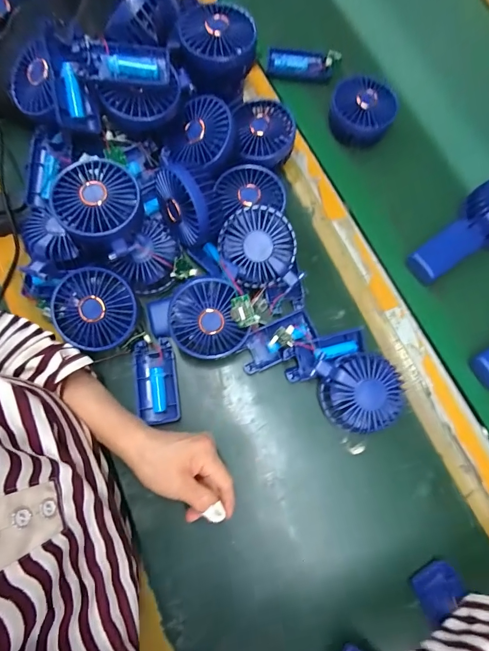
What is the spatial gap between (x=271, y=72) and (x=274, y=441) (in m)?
0.52

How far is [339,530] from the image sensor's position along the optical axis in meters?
0.36

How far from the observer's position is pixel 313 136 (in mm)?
610

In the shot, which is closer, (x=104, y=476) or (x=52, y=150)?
(x=104, y=476)

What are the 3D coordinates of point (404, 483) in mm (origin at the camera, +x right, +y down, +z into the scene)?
(174, 173, 375)

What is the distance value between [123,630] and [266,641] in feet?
0.56

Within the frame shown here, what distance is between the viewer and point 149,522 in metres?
0.36

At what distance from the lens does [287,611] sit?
1.113 ft

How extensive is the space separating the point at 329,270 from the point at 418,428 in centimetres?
21.6

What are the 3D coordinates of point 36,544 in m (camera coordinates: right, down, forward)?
(-0.133, 0.140, 0.223)

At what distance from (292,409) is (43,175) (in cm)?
41.4

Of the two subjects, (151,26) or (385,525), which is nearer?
(385,525)

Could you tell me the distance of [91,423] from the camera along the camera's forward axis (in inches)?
13.13

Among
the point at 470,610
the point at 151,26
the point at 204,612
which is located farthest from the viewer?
the point at 151,26

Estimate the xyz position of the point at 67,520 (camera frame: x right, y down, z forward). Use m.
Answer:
(-0.127, 0.141, 0.251)

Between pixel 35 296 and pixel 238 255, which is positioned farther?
pixel 35 296

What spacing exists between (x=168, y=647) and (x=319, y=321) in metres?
0.38

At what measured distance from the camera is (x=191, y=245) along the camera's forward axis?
42.1 cm

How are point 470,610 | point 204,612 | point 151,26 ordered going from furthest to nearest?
point 151,26
point 204,612
point 470,610

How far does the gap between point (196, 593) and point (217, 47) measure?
59.1 cm

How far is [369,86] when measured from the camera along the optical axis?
0.49 meters

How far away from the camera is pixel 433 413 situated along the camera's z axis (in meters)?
0.39

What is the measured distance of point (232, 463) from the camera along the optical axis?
384 mm
